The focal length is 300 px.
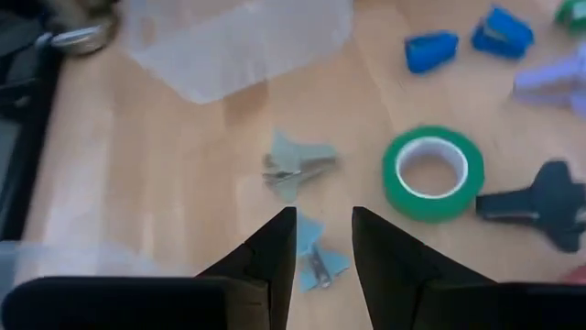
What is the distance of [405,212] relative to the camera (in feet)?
0.637

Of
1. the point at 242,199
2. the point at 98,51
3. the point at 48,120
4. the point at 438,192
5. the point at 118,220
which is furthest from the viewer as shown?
the point at 98,51

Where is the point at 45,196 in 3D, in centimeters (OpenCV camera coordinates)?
(-27.1, 3.1, 31.8)

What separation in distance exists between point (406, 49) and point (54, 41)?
451 mm

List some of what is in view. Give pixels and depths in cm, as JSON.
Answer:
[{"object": "pale blue staple remover", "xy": [313, 259], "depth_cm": 20.8}]

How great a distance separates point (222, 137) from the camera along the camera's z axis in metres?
0.279

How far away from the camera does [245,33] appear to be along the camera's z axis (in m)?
0.236

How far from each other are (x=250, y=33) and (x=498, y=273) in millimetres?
240

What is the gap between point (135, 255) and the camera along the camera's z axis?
0.254 metres

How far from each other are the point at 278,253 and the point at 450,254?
159 mm

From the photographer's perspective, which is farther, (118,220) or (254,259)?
(118,220)

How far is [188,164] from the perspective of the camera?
0.911 ft

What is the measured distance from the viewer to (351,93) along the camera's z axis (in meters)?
0.257

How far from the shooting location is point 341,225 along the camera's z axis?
0.699ft

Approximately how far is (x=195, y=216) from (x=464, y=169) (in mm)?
206

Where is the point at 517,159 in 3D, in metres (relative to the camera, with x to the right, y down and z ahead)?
(0.149, -0.006, 0.197)

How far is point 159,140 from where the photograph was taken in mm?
301

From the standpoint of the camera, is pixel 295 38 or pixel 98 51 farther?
pixel 98 51
